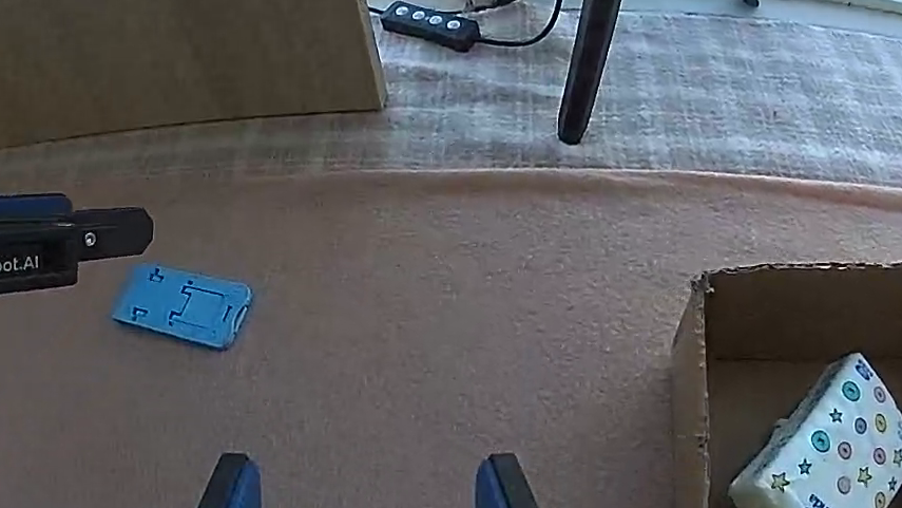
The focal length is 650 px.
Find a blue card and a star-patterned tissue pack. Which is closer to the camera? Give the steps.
Blue card: at (194, 307), depth ≈ 32.9 cm
Star-patterned tissue pack: at (833, 465), depth ≈ 17.5 cm
Depths: 17.5 < 32.9
Answer: star-patterned tissue pack
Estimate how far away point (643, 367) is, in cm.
26.1
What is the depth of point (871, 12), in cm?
32.7
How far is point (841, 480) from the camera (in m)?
0.174
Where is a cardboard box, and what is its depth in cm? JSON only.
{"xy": [757, 331], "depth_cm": 22.6}
